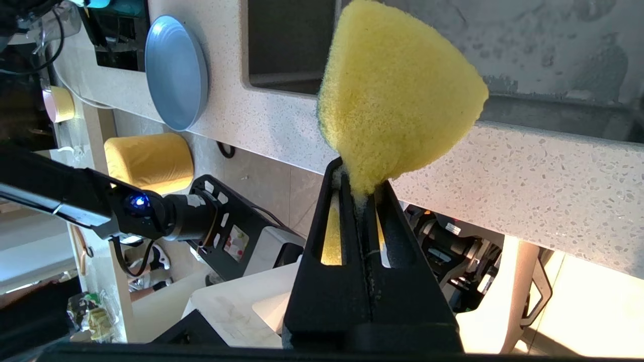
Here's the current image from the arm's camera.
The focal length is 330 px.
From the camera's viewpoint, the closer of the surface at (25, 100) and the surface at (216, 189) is the surface at (216, 189).
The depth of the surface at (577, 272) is 1043 mm.
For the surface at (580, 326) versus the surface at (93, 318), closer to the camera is the surface at (580, 326).
